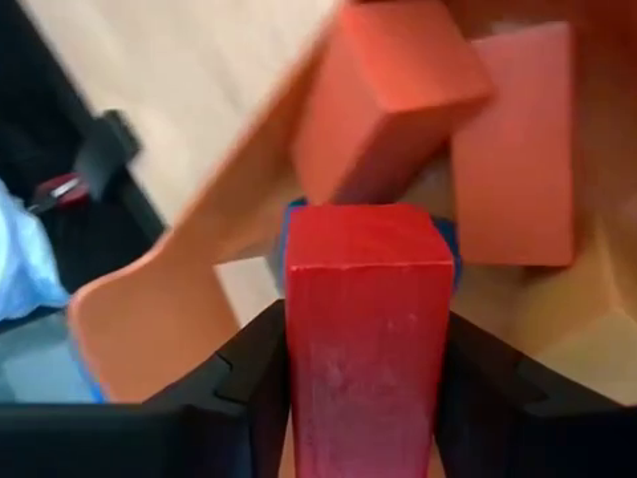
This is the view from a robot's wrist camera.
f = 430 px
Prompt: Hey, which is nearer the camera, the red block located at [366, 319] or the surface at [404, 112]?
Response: The red block located at [366, 319] is nearer the lens.

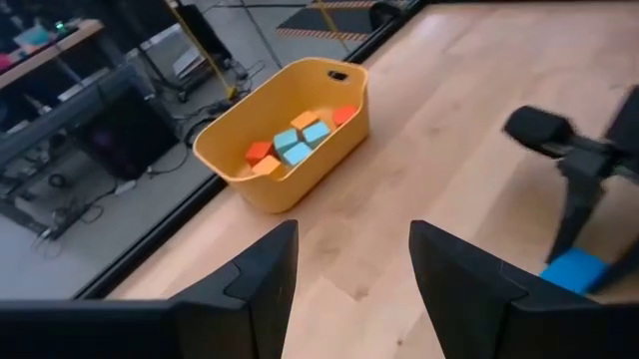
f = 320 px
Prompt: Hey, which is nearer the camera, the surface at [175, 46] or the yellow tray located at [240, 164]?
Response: The yellow tray located at [240, 164] is nearer the lens.

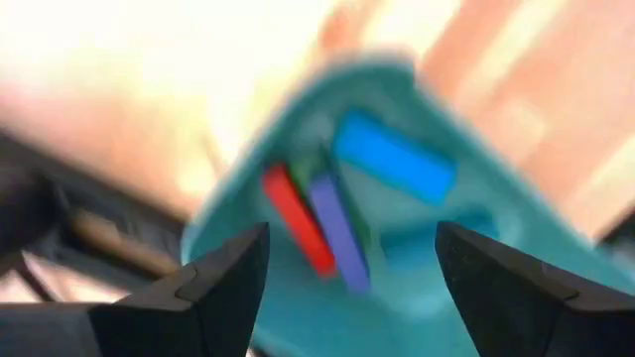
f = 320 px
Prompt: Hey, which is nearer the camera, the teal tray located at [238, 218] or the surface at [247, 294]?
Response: The surface at [247, 294] is nearer the lens.

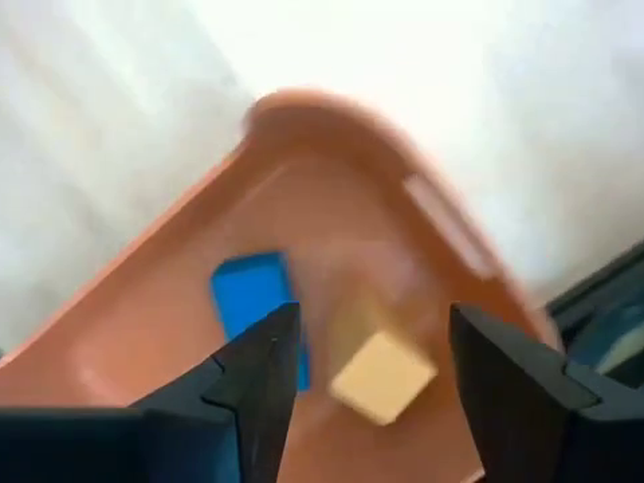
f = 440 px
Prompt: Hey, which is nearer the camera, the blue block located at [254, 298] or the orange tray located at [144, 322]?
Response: The blue block is nearer the lens.

